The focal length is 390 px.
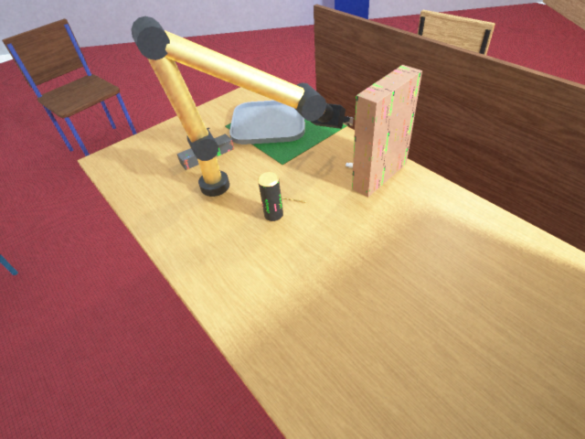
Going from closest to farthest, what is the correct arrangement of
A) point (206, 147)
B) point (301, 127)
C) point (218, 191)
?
point (206, 147) < point (218, 191) < point (301, 127)

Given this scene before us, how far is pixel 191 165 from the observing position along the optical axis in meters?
1.228

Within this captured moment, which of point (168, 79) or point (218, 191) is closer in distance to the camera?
point (168, 79)

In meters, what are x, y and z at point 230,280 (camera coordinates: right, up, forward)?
(-0.146, -0.144, 0.919)

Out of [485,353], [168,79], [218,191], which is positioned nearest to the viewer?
[485,353]

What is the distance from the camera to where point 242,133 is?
1.339m

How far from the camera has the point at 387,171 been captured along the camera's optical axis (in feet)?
3.573

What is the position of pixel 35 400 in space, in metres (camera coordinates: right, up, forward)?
(-1.127, -0.791, 1.697)

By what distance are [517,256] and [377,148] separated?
1.363ft

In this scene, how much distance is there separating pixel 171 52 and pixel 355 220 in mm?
589

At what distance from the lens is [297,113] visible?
1.398m

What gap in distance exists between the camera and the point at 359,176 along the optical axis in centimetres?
105.4

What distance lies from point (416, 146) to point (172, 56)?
106.7 centimetres

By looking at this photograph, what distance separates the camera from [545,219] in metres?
1.298

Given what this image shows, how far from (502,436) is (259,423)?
3.702ft

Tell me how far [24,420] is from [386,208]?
174.9 cm

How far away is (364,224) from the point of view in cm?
101.0

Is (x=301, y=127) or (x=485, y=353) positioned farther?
(x=301, y=127)

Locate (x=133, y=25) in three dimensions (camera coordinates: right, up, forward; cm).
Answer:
(-33.5, 41.1, 81.9)

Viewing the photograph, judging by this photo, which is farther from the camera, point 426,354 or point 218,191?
point 218,191

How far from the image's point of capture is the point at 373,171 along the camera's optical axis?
3.360 feet

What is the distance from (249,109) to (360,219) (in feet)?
2.223

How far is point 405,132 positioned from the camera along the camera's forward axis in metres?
1.055
